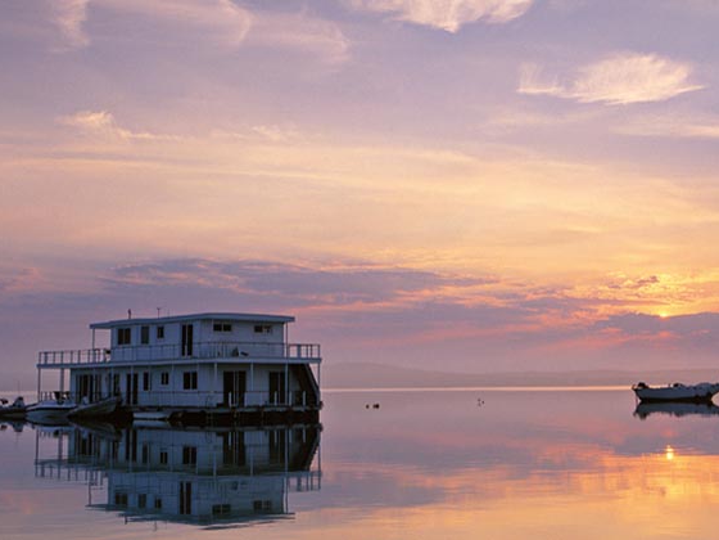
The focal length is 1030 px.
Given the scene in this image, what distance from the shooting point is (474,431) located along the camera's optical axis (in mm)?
64754

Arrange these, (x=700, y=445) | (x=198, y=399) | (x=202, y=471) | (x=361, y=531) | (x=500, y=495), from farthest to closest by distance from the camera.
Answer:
1. (x=198, y=399)
2. (x=700, y=445)
3. (x=202, y=471)
4. (x=500, y=495)
5. (x=361, y=531)

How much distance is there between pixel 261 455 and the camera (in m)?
43.6

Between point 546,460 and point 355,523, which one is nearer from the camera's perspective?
point 355,523

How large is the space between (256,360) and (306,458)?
24109 millimetres

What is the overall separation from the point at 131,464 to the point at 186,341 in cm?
2828

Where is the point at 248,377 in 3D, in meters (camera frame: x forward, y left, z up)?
(68.24, 7.34, -7.09)

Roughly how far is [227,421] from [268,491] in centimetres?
3515

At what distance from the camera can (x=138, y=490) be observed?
30.8m

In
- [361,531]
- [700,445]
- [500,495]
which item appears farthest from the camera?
[700,445]

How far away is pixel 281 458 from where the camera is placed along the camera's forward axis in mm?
42154

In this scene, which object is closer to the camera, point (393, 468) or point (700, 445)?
point (393, 468)

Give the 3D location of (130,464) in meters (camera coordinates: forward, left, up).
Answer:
(39.40, 8.74, -7.42)

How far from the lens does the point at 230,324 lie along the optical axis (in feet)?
221

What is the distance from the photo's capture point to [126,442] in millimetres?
52054

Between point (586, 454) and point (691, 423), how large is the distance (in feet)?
108

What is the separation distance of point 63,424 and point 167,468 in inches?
1564

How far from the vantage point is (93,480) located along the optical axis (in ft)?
111

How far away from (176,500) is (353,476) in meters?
8.17

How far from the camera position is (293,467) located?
38248mm

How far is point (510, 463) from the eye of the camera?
130 ft

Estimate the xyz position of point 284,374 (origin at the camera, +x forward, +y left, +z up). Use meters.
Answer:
(70.12, 5.10, -7.11)

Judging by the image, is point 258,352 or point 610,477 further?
point 258,352
